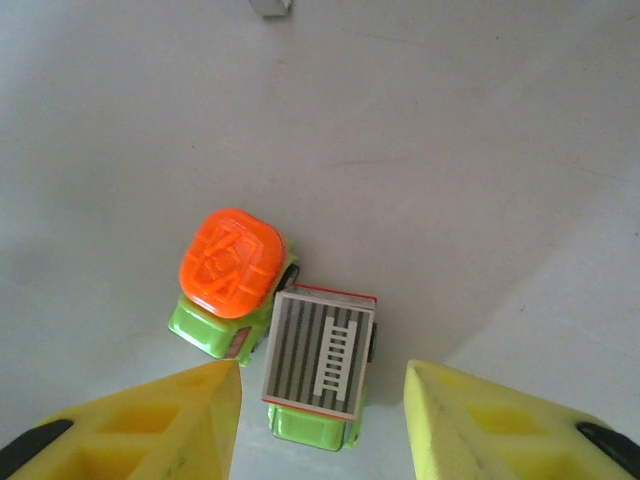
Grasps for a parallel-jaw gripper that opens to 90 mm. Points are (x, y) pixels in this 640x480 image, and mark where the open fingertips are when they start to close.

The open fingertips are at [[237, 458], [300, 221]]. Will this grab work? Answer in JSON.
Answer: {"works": false, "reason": "slips"}

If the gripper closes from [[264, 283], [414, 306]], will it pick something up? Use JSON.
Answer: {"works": false, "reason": "blocked"}

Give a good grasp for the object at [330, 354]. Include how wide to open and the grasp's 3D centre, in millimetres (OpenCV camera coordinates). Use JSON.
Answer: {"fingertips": [[255, 343], [404, 373]], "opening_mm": 49, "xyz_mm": [3, 38, 126]}

